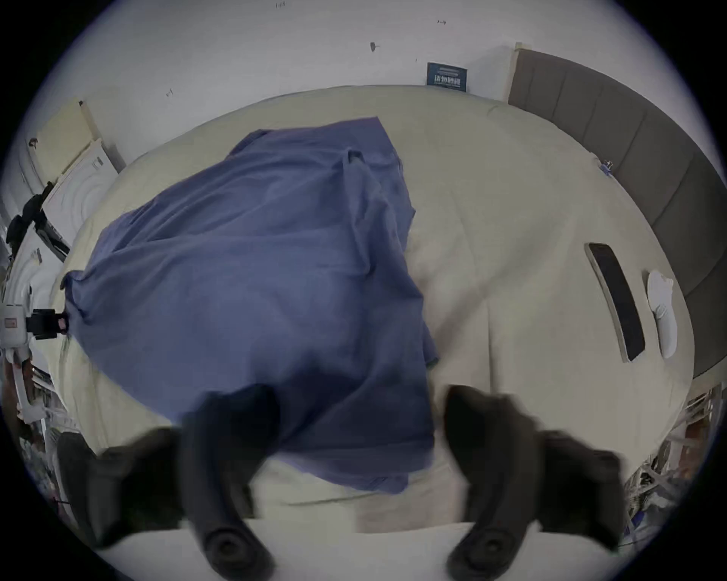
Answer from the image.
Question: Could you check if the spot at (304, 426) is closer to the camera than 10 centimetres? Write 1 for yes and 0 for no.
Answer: 0

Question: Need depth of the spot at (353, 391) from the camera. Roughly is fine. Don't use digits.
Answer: Fourteen centimetres.

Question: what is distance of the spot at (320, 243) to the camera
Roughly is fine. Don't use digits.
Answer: Twenty centimetres.

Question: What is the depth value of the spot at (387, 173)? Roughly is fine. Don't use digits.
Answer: Twenty-four centimetres.

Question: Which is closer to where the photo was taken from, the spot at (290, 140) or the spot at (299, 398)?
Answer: The spot at (299, 398).

